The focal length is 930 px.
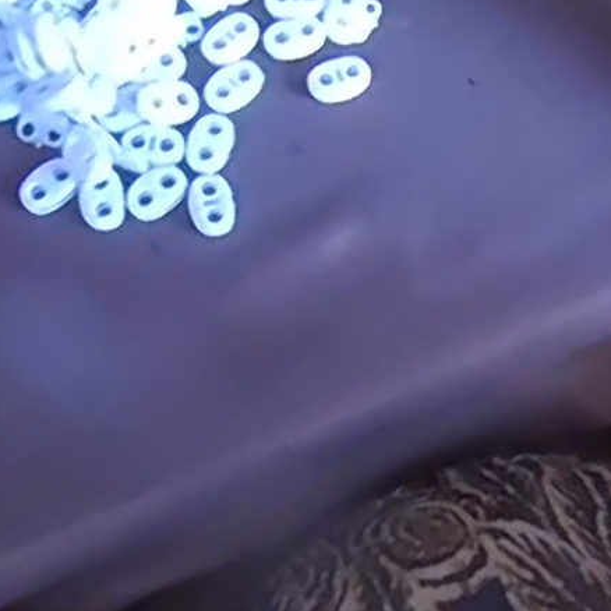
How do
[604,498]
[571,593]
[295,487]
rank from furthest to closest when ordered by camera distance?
[295,487]
[604,498]
[571,593]

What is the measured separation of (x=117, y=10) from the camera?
33.4 centimetres

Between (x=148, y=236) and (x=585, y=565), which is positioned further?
(x=148, y=236)

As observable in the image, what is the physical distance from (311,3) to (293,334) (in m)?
0.124

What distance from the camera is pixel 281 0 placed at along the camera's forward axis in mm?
347

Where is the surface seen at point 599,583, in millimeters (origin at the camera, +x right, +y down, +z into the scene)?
(86, 82, 274)

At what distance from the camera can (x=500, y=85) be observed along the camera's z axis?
343 millimetres

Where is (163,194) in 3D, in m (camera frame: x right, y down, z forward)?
(-0.049, -0.039, 0.324)

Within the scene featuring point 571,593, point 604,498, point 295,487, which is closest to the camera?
point 571,593

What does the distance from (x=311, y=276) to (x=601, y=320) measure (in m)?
0.105

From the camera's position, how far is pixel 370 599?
29.8 centimetres

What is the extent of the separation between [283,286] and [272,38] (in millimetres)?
94

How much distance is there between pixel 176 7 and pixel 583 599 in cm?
24.4

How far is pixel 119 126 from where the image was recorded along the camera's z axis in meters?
0.327

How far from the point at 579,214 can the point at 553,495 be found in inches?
3.88

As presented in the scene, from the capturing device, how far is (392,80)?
1.124ft

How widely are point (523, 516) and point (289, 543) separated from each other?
0.092 meters

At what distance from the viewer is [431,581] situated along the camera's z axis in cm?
29.3

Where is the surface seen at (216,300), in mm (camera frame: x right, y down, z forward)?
(-31, -2, 323)

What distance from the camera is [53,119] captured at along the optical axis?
330 mm

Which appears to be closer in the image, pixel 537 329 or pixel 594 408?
pixel 537 329

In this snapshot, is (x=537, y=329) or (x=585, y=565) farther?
(x=537, y=329)

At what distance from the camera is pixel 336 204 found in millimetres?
328
